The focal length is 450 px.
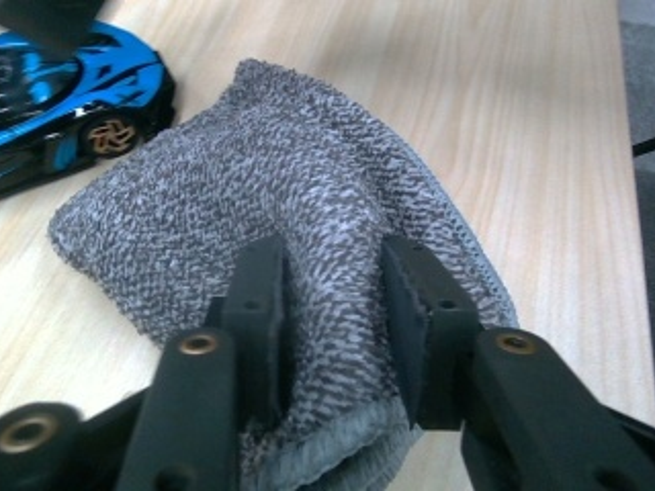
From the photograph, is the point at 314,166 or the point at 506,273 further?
the point at 506,273

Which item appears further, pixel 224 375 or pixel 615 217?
pixel 615 217

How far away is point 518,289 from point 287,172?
0.10 metres

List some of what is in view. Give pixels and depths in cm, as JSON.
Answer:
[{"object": "cloth", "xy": [295, 174], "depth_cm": 10.7}]

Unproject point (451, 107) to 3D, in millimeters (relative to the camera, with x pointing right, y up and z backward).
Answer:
(54, 61, -200)

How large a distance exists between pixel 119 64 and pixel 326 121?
10.1 centimetres

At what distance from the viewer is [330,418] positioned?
0.08m

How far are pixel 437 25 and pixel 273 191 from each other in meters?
0.17

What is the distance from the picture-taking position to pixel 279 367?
0.247 feet

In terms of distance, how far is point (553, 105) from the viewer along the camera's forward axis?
203 millimetres

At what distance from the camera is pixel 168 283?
113mm

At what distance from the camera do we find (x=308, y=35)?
220 mm

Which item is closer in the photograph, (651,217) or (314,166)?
(314,166)

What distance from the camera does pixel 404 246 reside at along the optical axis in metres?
0.10

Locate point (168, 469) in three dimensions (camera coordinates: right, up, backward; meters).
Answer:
(-0.017, -0.025, -0.047)

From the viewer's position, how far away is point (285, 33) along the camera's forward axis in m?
0.22

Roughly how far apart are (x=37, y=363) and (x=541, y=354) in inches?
5.56

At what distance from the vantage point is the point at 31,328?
0.14m
